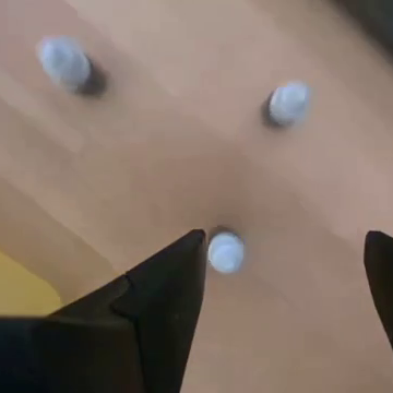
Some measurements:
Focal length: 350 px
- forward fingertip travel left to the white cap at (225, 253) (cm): 5.4
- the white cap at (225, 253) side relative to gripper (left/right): left
